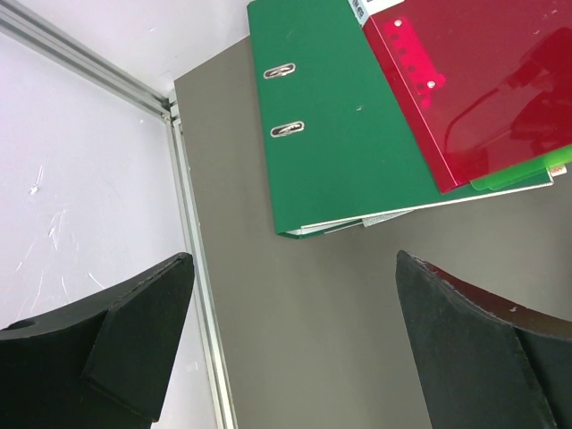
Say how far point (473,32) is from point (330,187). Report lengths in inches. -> 8.9 inches
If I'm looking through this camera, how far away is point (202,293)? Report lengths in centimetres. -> 52.5 centimetres
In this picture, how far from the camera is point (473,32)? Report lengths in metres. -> 0.369 metres
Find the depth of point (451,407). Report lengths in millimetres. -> 96 millimetres
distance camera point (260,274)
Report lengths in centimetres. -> 47.1 centimetres
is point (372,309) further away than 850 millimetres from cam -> no
